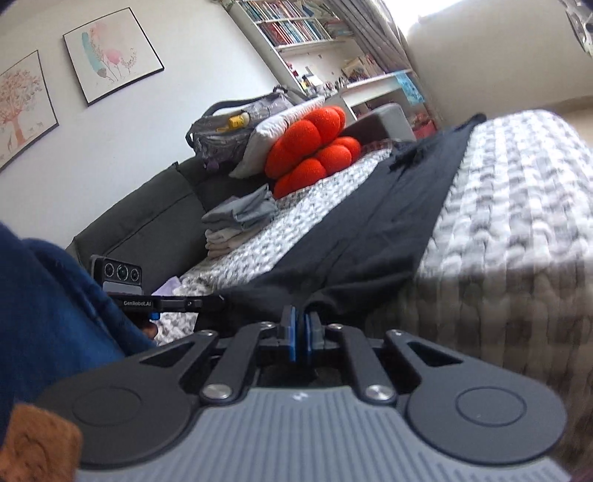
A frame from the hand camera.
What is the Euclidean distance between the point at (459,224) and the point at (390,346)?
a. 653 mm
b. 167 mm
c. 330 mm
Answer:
b. 167 mm
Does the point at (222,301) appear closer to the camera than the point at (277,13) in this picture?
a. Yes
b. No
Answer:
a. Yes
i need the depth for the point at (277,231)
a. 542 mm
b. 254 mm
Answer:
a. 542 mm
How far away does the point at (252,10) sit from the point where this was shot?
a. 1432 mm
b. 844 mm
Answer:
a. 1432 mm
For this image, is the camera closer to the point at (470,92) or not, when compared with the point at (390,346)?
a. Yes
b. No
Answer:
b. No
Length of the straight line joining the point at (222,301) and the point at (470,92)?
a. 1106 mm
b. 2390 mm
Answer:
b. 2390 mm
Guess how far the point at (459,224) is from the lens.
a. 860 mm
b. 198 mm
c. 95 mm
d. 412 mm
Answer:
b. 198 mm
